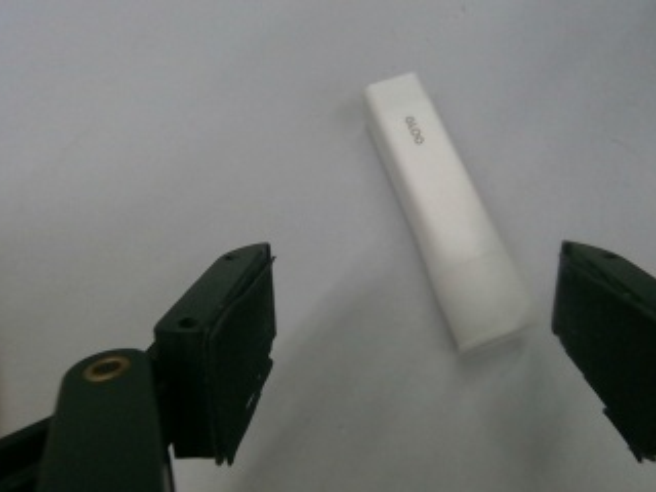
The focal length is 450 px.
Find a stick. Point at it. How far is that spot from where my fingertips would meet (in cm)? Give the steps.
Where the fingertips would meet: pixel (407, 275), depth: about 11.4 cm
Stick: pixel (447, 220), depth: about 12.9 cm
Forward = object depth - fingertip depth = 12.9 - 11.4 = 1.5 cm
Right of the fingertips: about 1.3 cm
Down from the fingertips: about -1.5 cm
Straight-line distance = sqrt(forward^2 + right^2 + down^2) = sqrt(1.5^2 + 1.3^2 + (-1.5)^2) = 2.5 cm
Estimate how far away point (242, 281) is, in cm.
8.2
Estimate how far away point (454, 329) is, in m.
0.125
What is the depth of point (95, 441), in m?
0.052
